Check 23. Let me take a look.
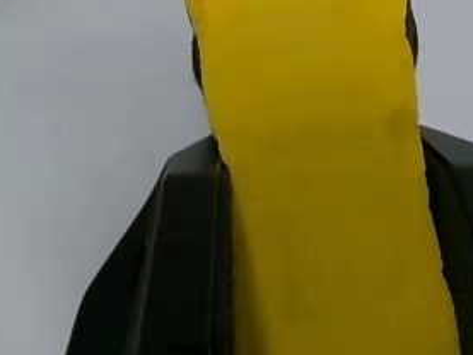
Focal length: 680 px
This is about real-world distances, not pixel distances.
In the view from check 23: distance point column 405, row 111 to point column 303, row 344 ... 0.03 meters
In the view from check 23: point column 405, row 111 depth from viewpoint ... 0.08 meters
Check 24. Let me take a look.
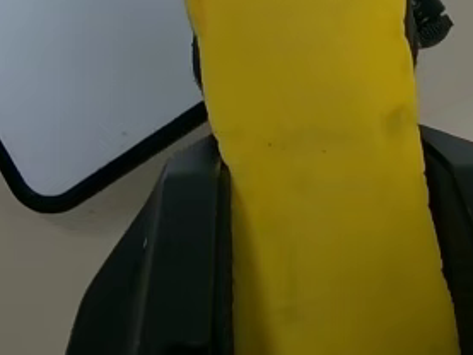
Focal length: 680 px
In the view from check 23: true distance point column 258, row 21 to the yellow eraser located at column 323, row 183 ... 0.02 meters
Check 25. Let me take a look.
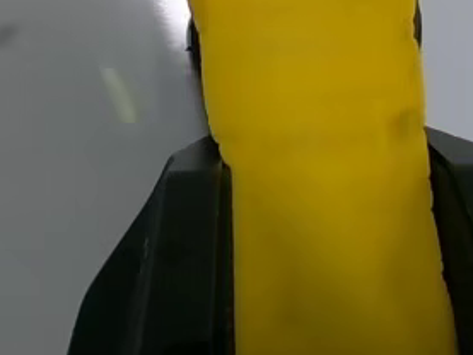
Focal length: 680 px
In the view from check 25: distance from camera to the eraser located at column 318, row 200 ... 0.08 meters
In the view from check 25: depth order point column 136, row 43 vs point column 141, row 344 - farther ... point column 136, row 43
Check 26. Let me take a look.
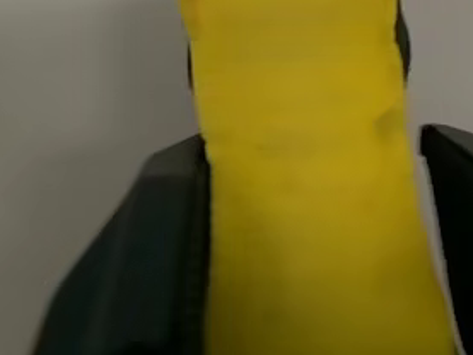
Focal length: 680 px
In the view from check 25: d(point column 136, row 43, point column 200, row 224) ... 0.05 meters
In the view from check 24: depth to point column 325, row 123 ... 0.08 meters
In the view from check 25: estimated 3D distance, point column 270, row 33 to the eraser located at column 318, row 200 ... 0.02 meters
